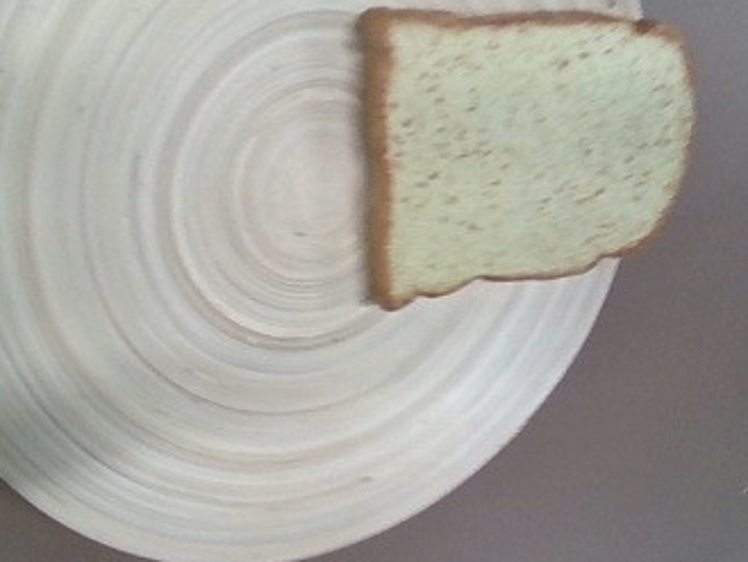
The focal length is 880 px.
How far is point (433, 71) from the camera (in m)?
0.327
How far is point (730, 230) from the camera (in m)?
0.523
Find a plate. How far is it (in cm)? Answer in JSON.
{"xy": [128, 219], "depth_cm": 29.7}
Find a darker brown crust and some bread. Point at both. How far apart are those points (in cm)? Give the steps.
Darker brown crust: at (376, 21), depth ≈ 31.7 cm
Bread: at (528, 135), depth ≈ 35.3 cm
Gap across the image ≈ 6.8 cm
Depth gap = 35.3 - 31.7 = 3.6 cm
Distance = sqrt(gap across the image^2 + depth gap^2) = sqrt(6.8^2 + 3.6^2) = 7.7 cm
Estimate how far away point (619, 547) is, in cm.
56.7
